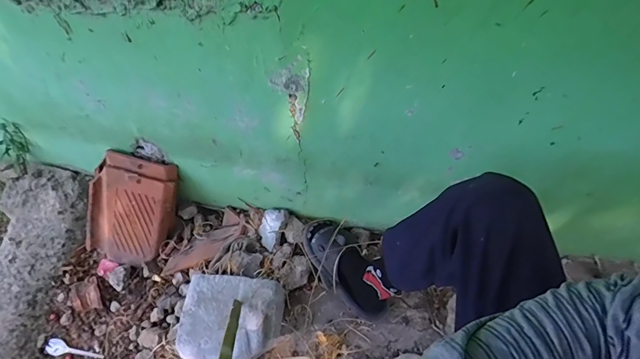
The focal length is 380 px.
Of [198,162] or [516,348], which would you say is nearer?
[516,348]

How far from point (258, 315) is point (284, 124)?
0.450 m

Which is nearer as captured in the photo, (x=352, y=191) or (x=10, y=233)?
(x=352, y=191)

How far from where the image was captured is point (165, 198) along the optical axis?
997mm

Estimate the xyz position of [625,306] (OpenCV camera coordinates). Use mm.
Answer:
(272, 113, 338)

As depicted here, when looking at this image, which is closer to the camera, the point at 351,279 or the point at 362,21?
the point at 362,21

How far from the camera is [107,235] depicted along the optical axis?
1055 mm

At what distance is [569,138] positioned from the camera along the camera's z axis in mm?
636

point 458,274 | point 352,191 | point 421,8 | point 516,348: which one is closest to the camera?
point 516,348

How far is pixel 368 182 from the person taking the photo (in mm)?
853

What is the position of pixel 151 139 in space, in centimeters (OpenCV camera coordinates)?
(-40.9, -9.6, 91.8)

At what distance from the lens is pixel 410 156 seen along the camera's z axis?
0.764 metres

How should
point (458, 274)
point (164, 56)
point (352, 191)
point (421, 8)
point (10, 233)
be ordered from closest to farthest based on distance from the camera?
point (421, 8), point (458, 274), point (164, 56), point (352, 191), point (10, 233)

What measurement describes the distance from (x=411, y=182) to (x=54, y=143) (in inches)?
38.18

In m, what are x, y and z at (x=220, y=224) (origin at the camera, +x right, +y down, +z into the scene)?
(-0.291, 0.131, 1.102)

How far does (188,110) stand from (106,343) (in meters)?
0.650

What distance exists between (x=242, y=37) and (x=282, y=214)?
0.528m

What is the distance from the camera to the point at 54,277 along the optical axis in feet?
3.395

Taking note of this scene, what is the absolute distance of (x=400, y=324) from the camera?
932mm

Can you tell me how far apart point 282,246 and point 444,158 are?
501 mm

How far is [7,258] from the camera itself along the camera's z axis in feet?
3.406

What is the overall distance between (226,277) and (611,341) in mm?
788

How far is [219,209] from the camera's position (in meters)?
1.127
